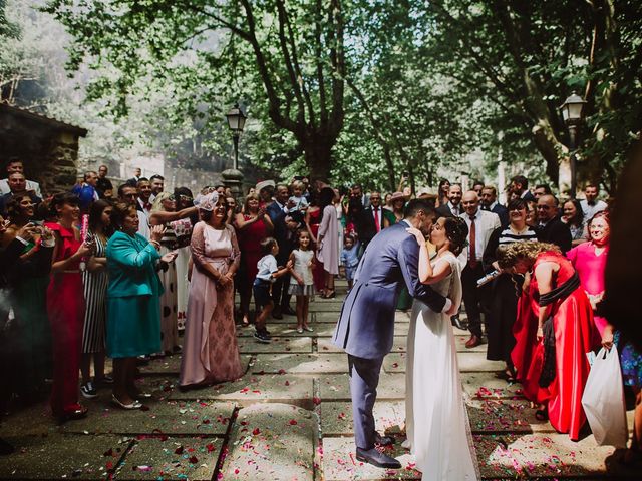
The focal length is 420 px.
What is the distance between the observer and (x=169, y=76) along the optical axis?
14602 mm

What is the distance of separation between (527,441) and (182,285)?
4.60 metres

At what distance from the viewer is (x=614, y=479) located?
2.96m

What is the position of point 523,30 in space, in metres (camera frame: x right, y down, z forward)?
(5.52, -5.74, 11.59)

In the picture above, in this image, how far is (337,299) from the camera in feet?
29.2

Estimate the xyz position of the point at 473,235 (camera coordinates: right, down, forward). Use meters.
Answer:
(2.22, -0.07, 6.16)

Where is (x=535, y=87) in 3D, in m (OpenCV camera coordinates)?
(5.81, -4.15, 11.52)

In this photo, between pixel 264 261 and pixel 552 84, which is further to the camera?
pixel 552 84

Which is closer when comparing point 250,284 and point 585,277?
point 585,277

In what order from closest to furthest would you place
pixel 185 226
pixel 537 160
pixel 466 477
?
pixel 466 477 → pixel 185 226 → pixel 537 160

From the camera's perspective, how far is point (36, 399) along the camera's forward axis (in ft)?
13.5

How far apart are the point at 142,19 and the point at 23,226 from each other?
37.8 ft

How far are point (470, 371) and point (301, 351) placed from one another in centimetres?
215

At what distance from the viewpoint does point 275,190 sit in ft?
28.5

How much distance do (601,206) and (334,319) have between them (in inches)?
207

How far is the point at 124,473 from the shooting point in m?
2.98

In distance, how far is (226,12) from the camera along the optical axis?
43.5ft

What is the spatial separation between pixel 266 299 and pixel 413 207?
11.6 feet

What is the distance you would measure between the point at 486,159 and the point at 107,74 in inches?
839

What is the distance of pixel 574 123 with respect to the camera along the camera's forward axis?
952 centimetres

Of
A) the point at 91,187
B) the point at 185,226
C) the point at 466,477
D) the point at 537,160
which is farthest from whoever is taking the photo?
the point at 537,160

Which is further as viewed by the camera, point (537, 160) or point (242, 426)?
point (537, 160)

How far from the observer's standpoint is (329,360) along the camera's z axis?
5375mm
